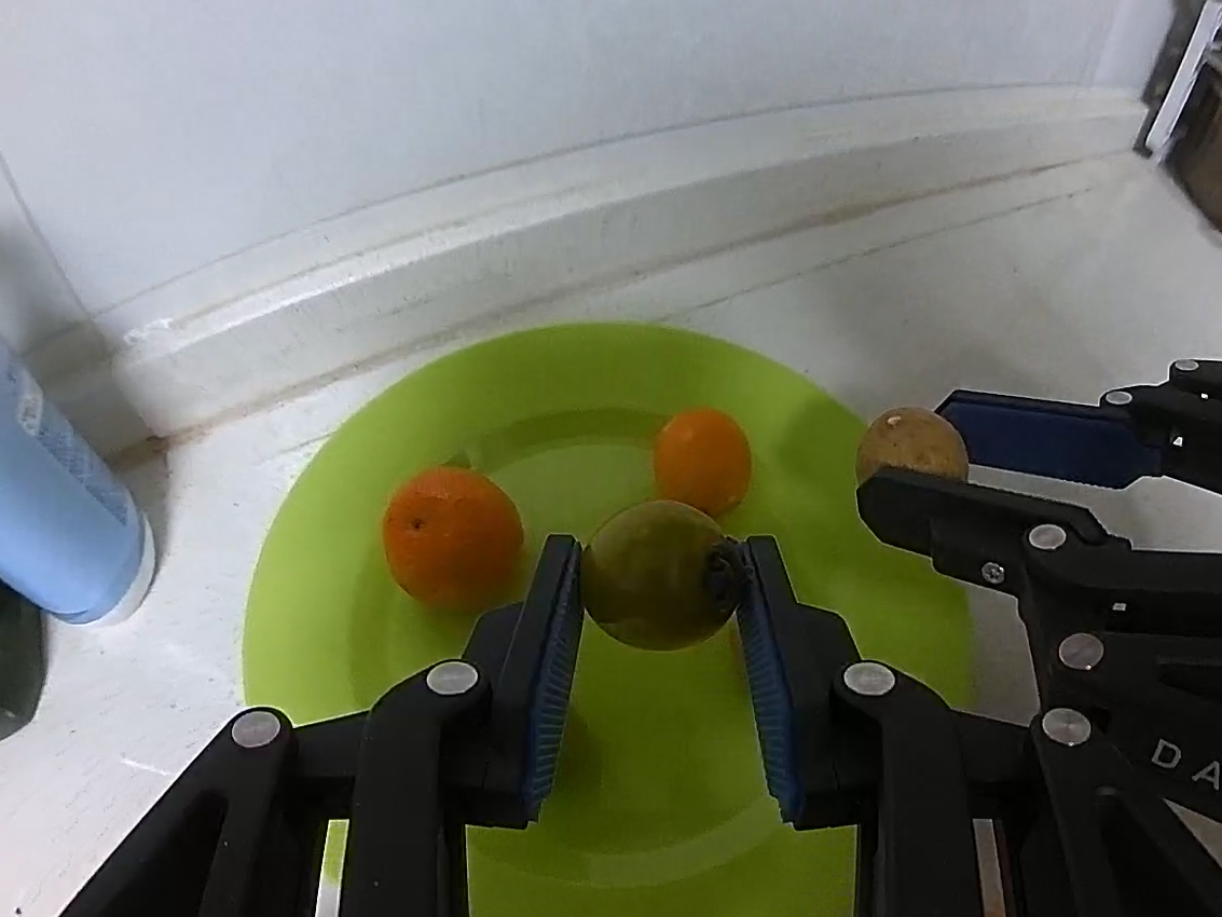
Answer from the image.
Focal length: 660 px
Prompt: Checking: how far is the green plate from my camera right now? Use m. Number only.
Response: 0.139

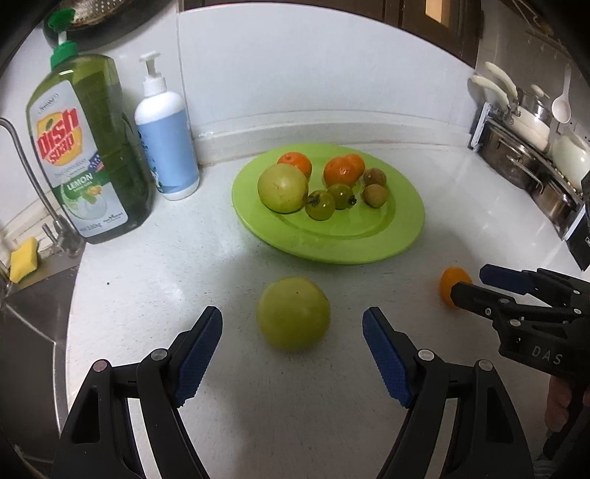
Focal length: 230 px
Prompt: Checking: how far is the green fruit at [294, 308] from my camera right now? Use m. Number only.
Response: 0.126

